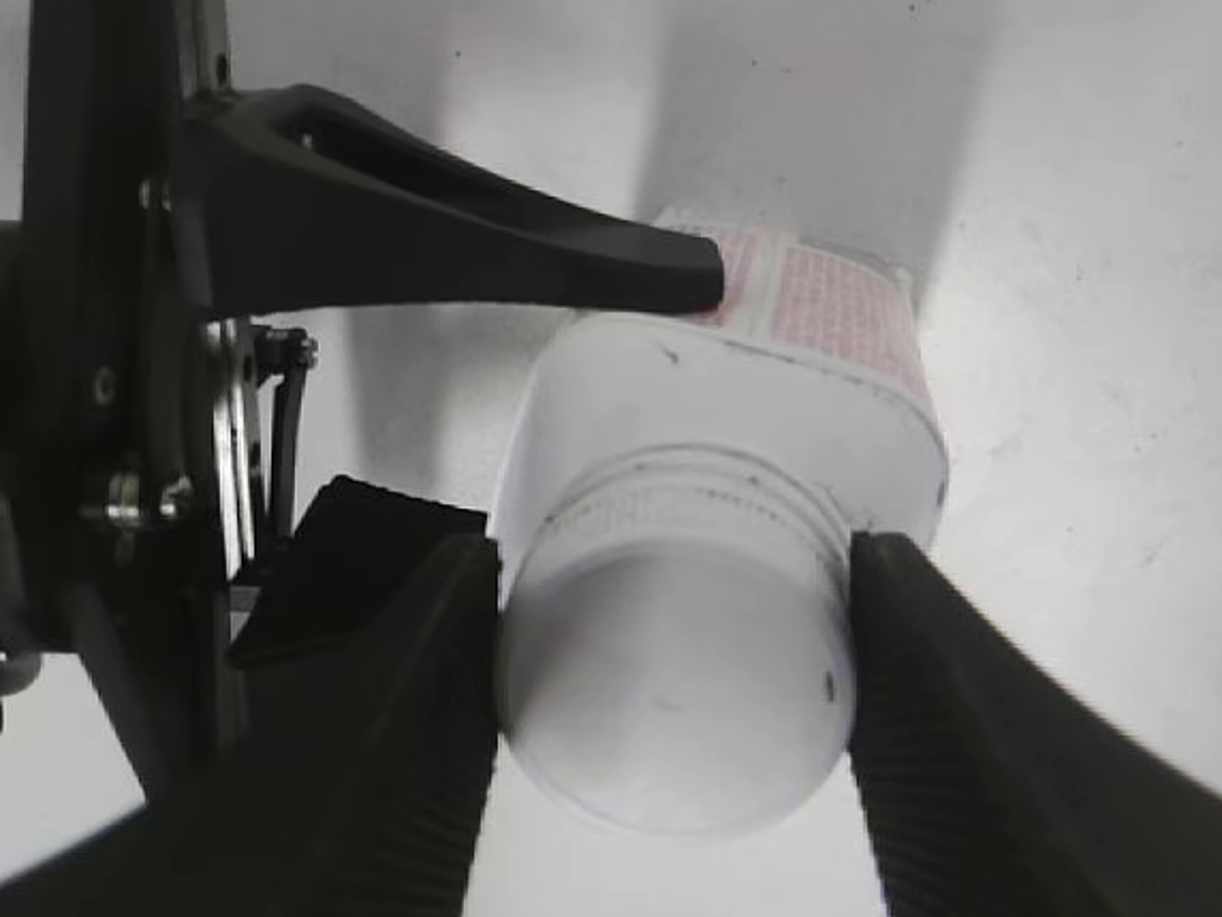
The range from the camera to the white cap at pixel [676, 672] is 11.0cm.
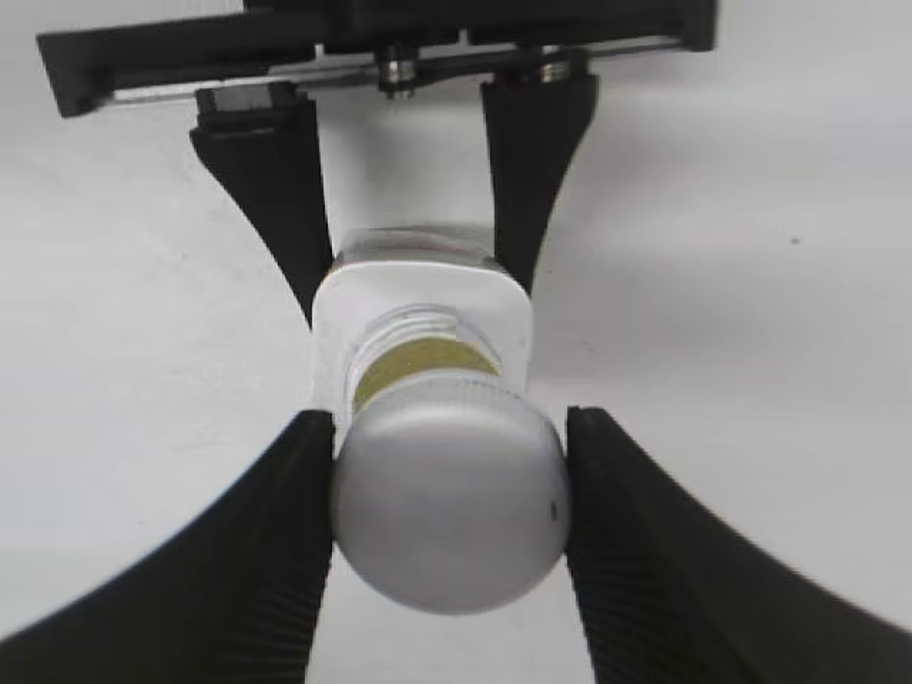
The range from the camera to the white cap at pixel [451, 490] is 10.8cm.
